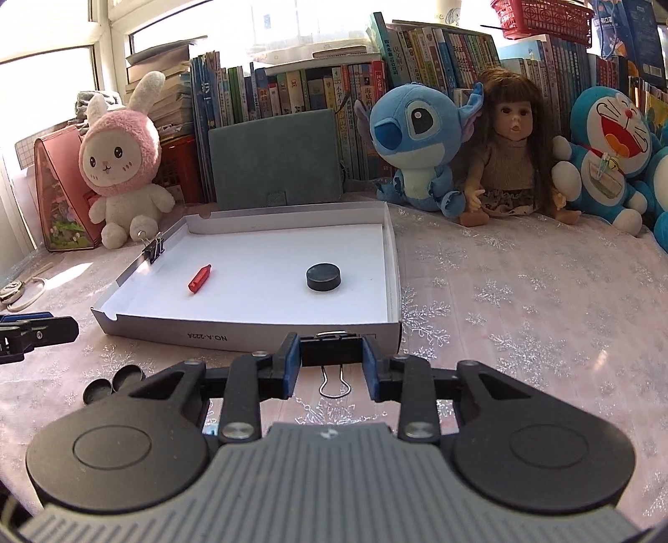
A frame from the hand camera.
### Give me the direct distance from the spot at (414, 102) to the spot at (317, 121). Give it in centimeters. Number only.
15.9

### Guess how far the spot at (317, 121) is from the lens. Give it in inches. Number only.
17.6

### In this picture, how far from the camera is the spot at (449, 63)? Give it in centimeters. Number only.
45.2

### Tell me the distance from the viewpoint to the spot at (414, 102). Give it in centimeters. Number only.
35.3

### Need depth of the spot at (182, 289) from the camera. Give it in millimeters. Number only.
324

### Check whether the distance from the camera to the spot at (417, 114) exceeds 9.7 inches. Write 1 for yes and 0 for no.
1

